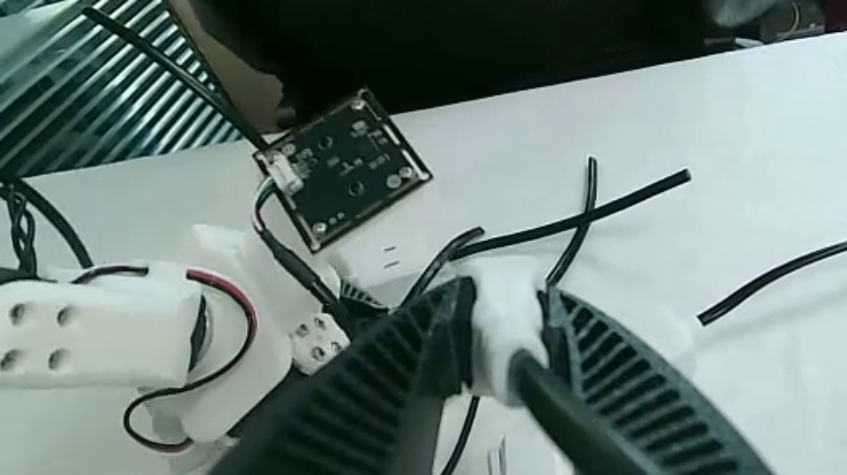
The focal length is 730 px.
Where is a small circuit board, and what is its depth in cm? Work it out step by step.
Position in the image: (343, 167)
Edges: (285, 204), (399, 131)
Span in pixels = √((399 − 285)² + (204 − 131)²) = 135 px
Physical span ≈ 3.9 cm
Depth = focal length × physical span ÷ span in pixels = 730 × 3.9 ÷ 135 = 21.1 cm
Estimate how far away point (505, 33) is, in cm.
58.6
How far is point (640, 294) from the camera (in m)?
0.32
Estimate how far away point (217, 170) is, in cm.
52.4
